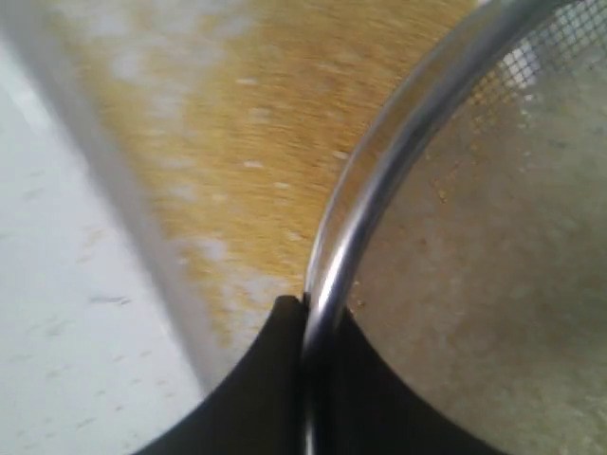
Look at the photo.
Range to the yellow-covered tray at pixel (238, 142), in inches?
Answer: 7.2 inches
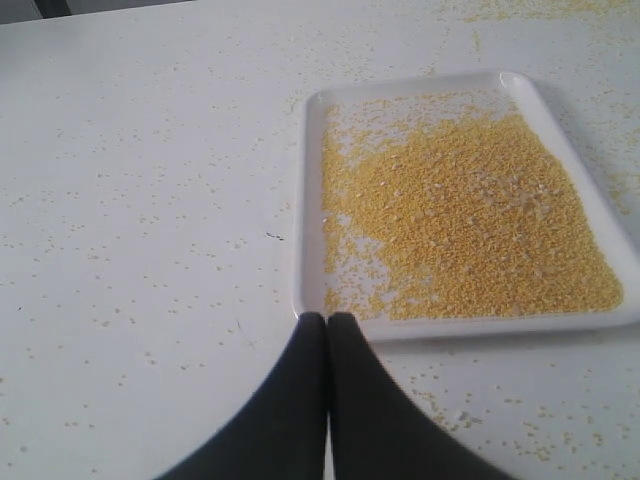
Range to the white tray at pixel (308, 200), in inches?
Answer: 13.6 inches
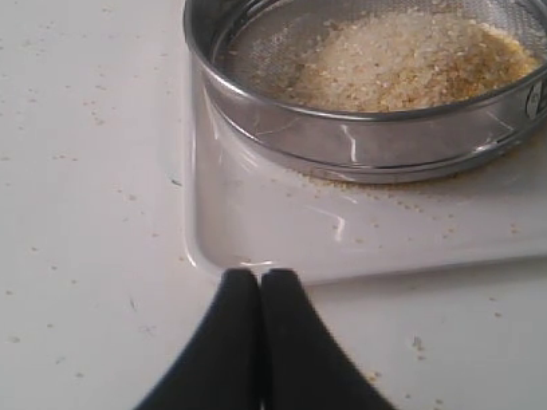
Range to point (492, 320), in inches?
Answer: 10.7 inches
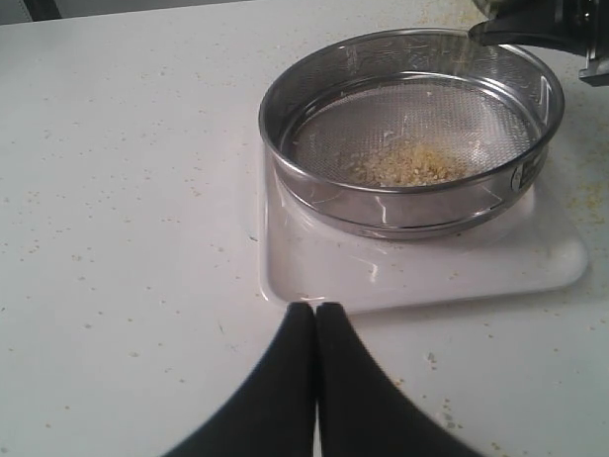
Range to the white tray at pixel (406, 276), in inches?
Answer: 11.7 inches
